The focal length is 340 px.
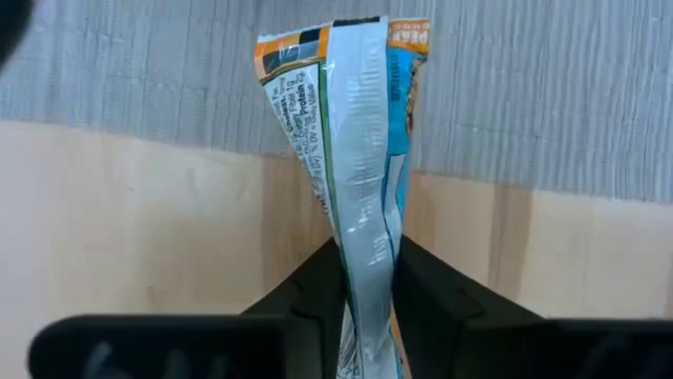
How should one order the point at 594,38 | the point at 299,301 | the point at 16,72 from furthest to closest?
the point at 594,38 → the point at 16,72 → the point at 299,301

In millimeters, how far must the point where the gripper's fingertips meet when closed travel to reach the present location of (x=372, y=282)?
23

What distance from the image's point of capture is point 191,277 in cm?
12.4

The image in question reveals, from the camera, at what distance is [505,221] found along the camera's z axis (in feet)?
0.461

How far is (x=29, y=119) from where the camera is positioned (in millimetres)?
114

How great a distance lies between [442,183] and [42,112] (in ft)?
0.479

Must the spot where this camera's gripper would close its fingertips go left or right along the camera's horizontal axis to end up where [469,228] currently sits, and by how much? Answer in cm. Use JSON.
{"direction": "right", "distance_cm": 4.3}

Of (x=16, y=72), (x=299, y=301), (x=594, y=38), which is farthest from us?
(x=594, y=38)

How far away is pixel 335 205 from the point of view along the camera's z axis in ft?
0.275

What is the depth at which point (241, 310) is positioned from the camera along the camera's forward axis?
0.127 m

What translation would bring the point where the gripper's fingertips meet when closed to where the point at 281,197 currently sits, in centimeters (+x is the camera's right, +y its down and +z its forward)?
(-3.2, -1.7, 1.8)

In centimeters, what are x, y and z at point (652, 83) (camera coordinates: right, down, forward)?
(13.7, -4.8, 14.7)

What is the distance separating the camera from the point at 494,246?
0.461ft

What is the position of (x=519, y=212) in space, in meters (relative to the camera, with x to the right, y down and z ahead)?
(0.075, 0.008, 0.141)

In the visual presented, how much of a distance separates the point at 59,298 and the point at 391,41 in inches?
5.41

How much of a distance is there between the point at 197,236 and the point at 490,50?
0.135 m

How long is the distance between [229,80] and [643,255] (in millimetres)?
190

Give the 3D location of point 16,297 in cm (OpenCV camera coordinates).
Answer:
(-11.1, 3.6, 11.6)

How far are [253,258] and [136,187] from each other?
0.159ft

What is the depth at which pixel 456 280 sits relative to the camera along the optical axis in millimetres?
73

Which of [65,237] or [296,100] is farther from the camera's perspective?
[65,237]

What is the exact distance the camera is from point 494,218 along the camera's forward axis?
140mm

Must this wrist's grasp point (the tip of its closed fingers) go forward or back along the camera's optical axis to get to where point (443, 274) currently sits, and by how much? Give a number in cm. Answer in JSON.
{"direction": "back", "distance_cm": 3.3}

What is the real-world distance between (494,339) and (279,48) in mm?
76

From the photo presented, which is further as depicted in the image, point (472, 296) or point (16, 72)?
point (16, 72)

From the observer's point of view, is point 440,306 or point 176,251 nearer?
point 440,306

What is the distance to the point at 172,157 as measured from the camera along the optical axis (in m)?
0.122
